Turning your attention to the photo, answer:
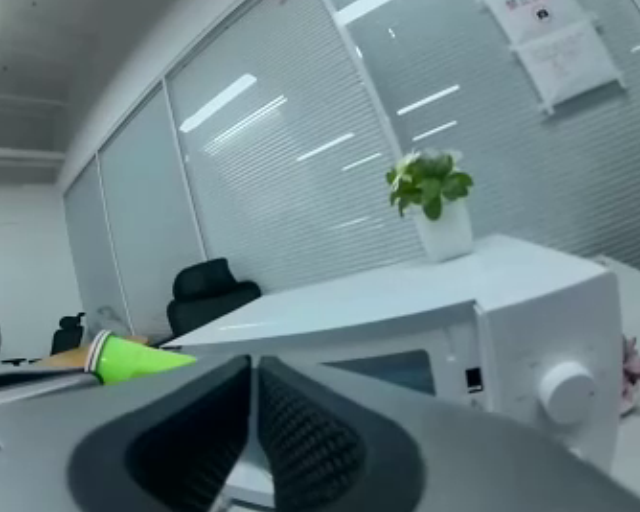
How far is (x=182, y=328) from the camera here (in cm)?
131.3

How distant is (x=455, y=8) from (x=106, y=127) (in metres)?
2.447

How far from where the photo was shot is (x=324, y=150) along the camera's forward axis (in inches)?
44.03

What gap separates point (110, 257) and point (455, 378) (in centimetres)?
251.9

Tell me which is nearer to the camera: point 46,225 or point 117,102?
point 117,102

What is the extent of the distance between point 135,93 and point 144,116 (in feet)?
0.802

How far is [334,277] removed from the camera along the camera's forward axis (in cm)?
119.8

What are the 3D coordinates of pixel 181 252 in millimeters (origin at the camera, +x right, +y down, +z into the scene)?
(-815, -8, 1571)

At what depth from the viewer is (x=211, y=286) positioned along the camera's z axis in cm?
128.6

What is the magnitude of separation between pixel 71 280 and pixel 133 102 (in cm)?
209.8

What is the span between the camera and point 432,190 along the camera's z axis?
1.081 ft

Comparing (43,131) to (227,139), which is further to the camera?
(43,131)

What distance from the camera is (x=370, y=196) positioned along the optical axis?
1.080 metres

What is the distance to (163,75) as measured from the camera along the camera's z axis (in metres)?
1.397

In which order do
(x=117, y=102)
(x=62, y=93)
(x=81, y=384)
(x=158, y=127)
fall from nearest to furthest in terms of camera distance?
(x=81, y=384) < (x=158, y=127) < (x=117, y=102) < (x=62, y=93)

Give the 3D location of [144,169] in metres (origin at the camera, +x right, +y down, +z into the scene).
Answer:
(-1.154, -0.558, 1.614)

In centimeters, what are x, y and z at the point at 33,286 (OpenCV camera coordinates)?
(-283.5, 42.7, 204.7)

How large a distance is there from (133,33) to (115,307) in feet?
7.467

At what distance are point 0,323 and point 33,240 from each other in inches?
36.50

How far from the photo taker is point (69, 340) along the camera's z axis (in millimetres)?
2062

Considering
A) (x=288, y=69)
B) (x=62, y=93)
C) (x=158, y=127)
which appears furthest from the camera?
(x=62, y=93)

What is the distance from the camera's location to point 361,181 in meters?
1.085
